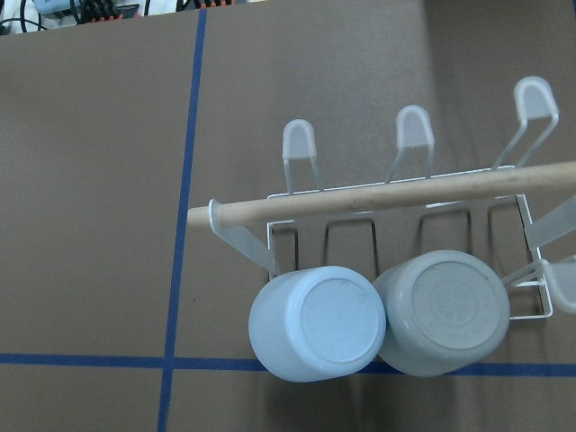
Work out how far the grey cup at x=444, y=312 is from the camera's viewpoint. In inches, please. Maybe 8.2 inches.
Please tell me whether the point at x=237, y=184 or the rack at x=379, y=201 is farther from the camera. The point at x=237, y=184 is further.
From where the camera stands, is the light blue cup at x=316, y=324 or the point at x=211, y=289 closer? The closer one is the light blue cup at x=316, y=324.
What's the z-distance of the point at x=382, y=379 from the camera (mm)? 349 millimeters from the camera.
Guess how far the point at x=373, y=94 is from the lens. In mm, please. I'd say 424 millimeters.
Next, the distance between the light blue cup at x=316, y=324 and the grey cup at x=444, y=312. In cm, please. ~6.4 centimeters
